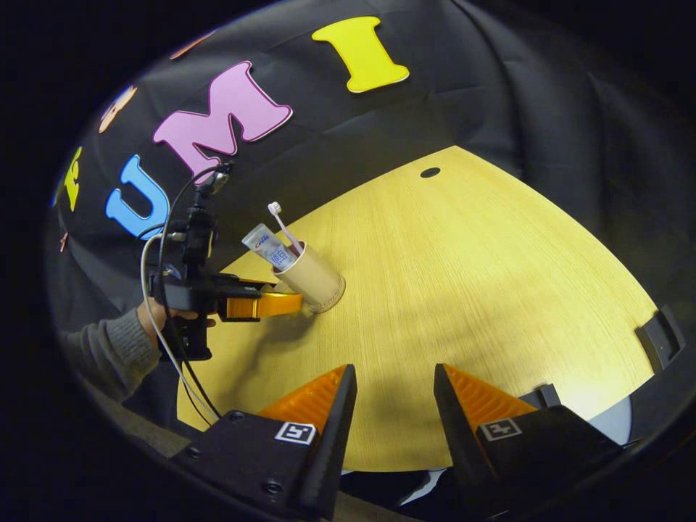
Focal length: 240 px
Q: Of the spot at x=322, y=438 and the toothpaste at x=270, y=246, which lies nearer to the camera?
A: spot at x=322, y=438
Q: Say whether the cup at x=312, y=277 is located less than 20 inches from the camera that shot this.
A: yes
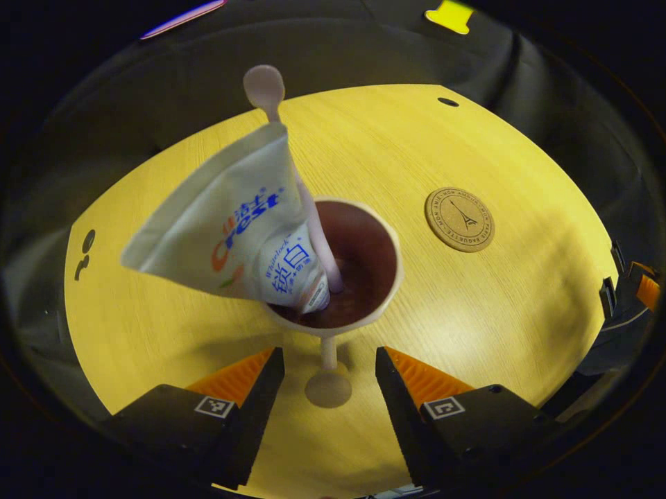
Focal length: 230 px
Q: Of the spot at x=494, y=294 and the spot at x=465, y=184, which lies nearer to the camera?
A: spot at x=494, y=294
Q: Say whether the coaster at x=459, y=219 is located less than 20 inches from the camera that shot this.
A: yes
